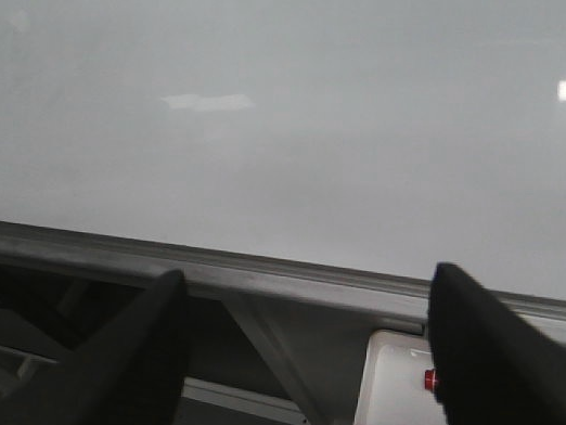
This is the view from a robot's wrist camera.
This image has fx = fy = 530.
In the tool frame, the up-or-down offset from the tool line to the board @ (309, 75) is 2.3 centimeters up.
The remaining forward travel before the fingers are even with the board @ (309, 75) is 14.0 centimeters.
